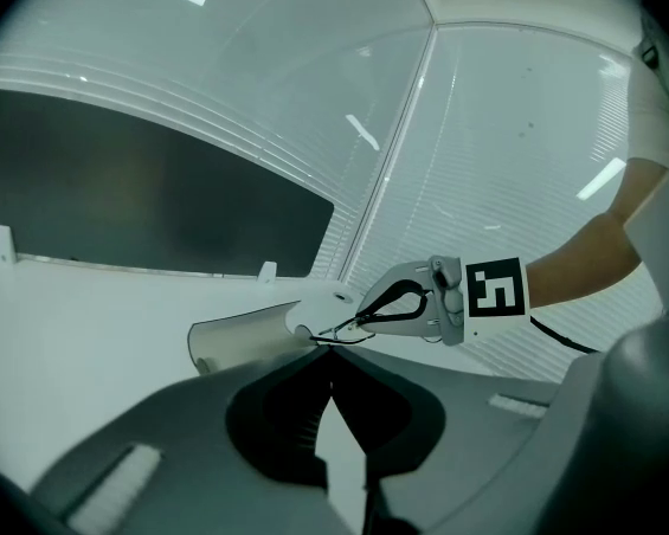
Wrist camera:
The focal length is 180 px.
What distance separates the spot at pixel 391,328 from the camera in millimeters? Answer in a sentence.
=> Measured from the camera, the spot at pixel 391,328 is 204 mm away.
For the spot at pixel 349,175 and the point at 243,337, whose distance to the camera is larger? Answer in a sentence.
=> Of the spot at pixel 349,175 and the point at 243,337, the one farther from the camera is the spot at pixel 349,175.
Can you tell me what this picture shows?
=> A wide-angle view over a white table shows black gripper jaws in front, a person's arm with a hand-held gripper bearing a black-and-white marker, a curved pale object, and a dark panel near glass walls with blinds.
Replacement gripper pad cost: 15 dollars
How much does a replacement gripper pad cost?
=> 15 dollars
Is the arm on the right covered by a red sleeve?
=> No, it isn't.
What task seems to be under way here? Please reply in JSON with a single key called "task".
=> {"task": "using hand-held grippers to handle a pair of glasses beside a curved, pale, open case-like object on a white table"}
